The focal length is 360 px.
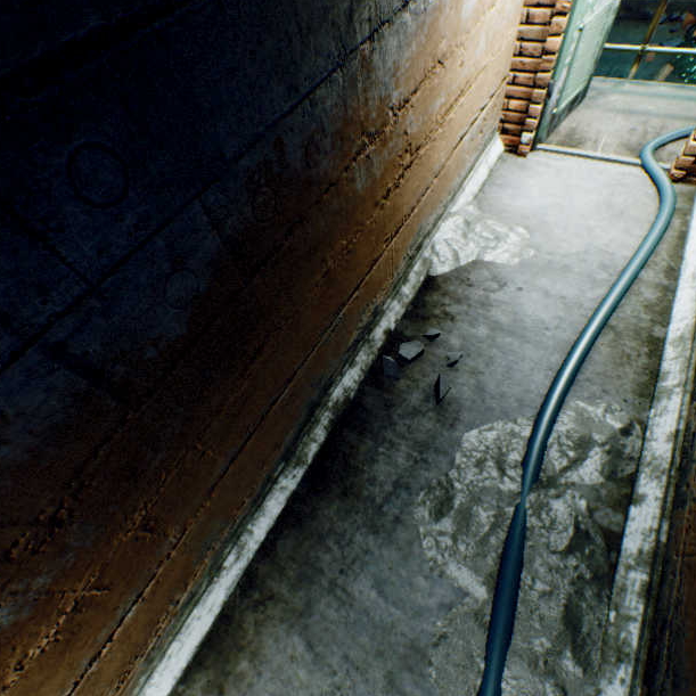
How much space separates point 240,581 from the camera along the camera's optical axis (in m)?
1.85

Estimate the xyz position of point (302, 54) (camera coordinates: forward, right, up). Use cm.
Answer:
(105, -13, 84)

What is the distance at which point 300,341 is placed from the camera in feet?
5.42

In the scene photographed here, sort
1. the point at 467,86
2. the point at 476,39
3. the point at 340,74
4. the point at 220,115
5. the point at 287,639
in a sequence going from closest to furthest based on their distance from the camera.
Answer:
1. the point at 220,115
2. the point at 340,74
3. the point at 287,639
4. the point at 476,39
5. the point at 467,86

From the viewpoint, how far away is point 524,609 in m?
1.62

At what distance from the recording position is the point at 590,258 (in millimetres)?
2651

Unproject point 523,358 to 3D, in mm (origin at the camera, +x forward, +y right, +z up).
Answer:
(2302, 1107, -66)

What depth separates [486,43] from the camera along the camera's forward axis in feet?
7.48

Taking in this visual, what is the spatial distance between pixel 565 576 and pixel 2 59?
2.37 m

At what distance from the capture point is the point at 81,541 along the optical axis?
3.32ft

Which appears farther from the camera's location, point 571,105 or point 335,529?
point 571,105

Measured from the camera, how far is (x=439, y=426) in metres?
2.14

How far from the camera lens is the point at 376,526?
6.24 ft

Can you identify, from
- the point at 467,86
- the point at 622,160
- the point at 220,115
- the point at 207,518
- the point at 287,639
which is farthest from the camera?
the point at 622,160

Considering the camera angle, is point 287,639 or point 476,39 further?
point 476,39

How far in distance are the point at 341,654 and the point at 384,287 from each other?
192 cm

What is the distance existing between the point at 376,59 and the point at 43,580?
195 cm

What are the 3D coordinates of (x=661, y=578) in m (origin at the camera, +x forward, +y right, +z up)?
(1.49, 1.29, -0.95)

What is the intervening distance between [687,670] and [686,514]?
57 centimetres

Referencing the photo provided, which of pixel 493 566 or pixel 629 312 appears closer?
pixel 493 566

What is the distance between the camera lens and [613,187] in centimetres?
300

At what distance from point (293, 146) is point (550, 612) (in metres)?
2.14

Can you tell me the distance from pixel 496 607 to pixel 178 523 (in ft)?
4.59
